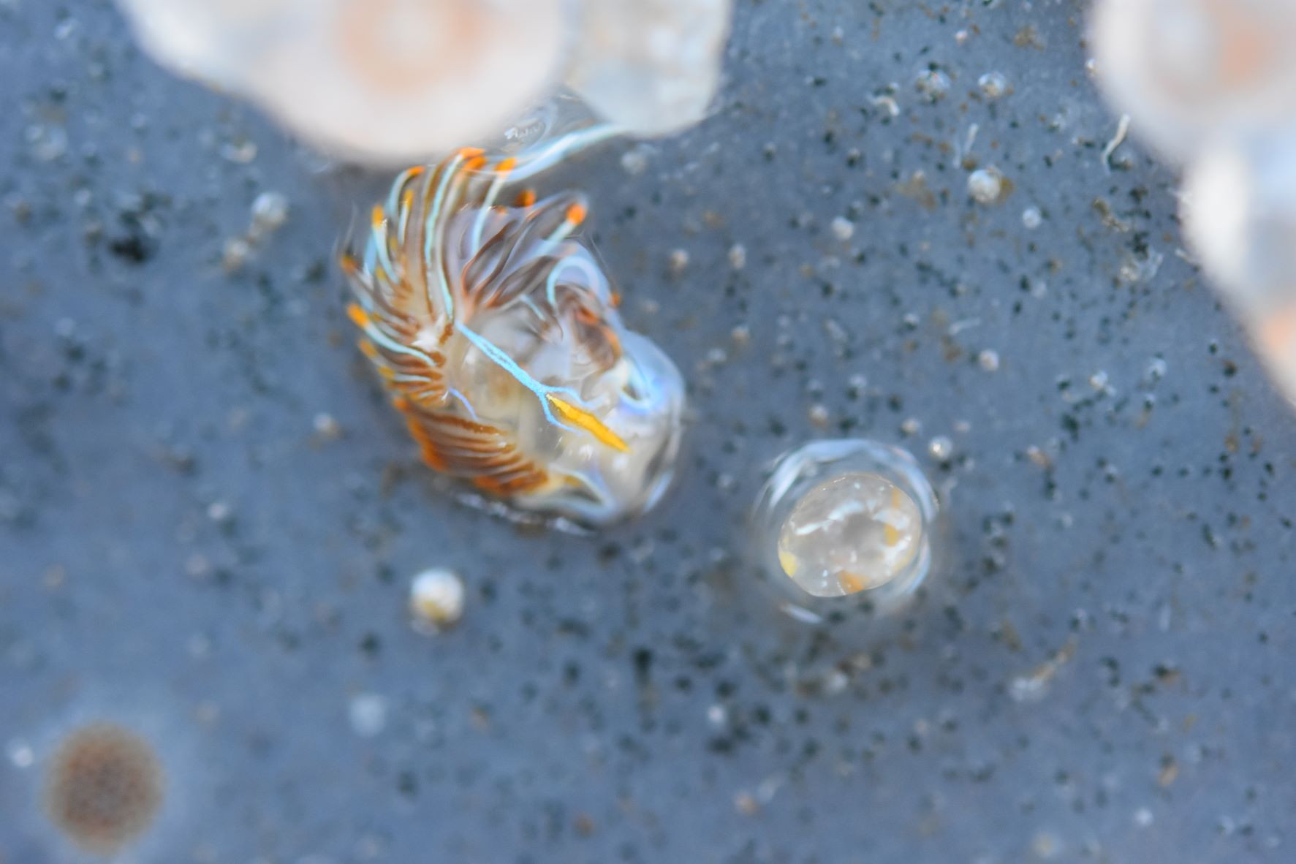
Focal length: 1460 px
[INFO] the brown speckled disc at (104, 788) distance from viewpoint (cm): 5
[INFO] the translucent organism at (513, 342) z-depth (cm): 6
[INFO] viewer distance to the point at (674, 425) (cm): 6
[INFO] camera-to-point at (1194, 721) distance (cm): 6
[INFO] real distance the brown speckled disc at (104, 788) to the translucent organism at (513, 342) (cm): 2
[INFO] point-to-point distance the point at (1194, 721)–the point at (674, 425) (cm): 2
[INFO] distance from camera to the point at (1285, 398) (cm): 6
